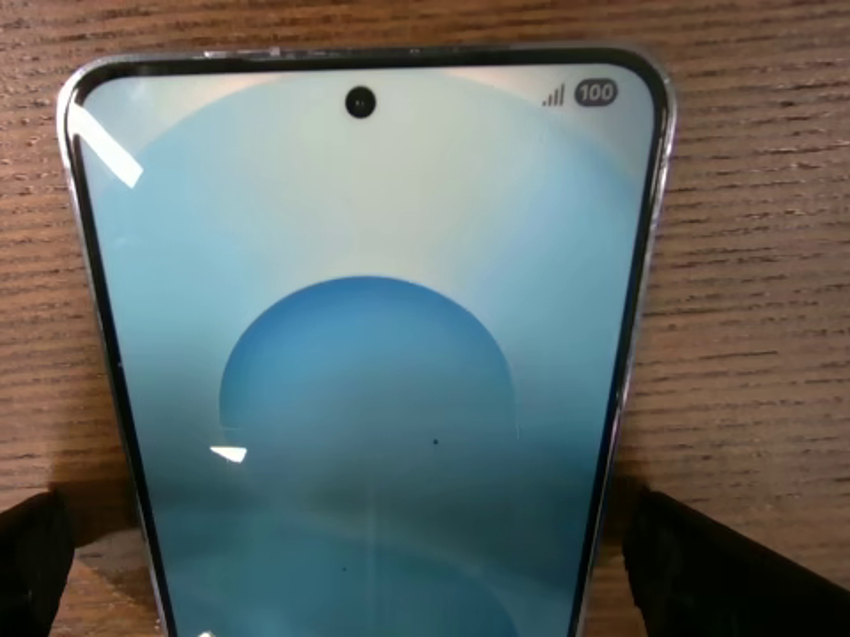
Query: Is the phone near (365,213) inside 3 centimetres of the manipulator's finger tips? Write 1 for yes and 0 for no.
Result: 0
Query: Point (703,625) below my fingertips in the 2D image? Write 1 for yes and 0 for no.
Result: 1
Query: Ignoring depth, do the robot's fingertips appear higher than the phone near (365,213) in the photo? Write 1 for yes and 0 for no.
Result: 0
